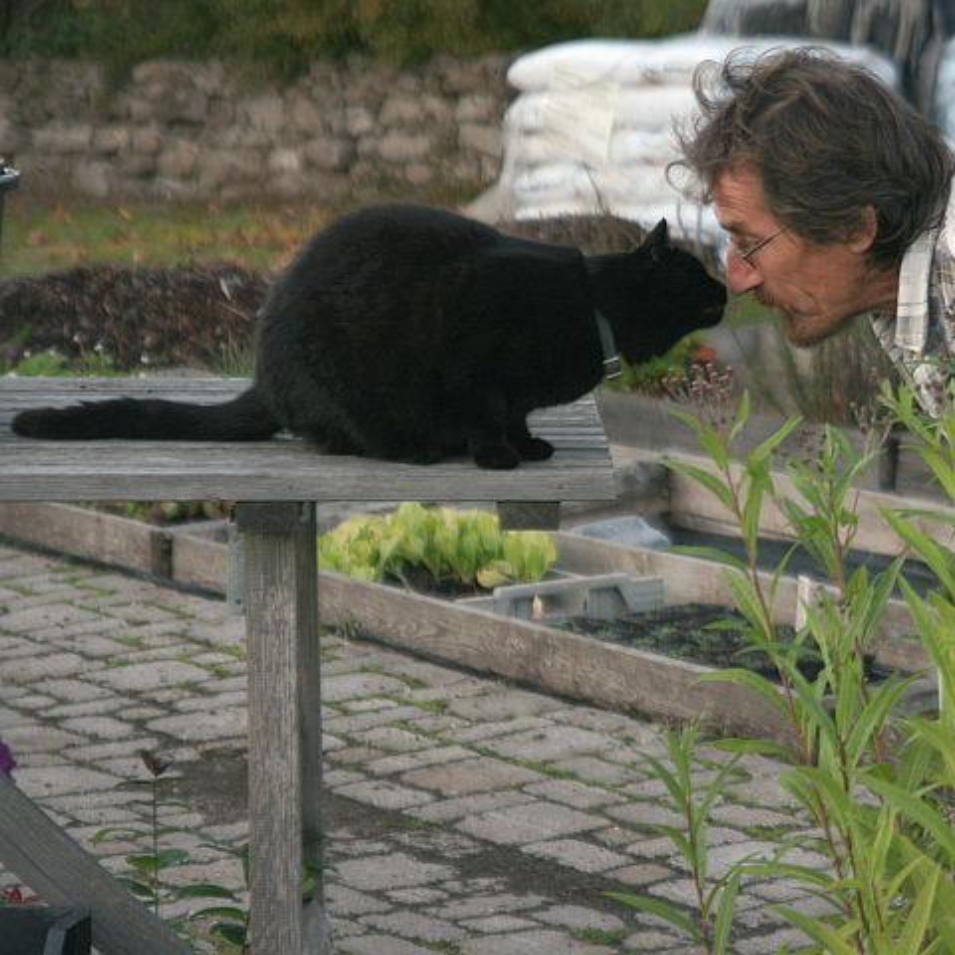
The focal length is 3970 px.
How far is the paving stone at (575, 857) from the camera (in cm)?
871.1
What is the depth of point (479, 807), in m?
9.344
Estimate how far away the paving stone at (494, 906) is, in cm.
813.3
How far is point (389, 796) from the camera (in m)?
9.492
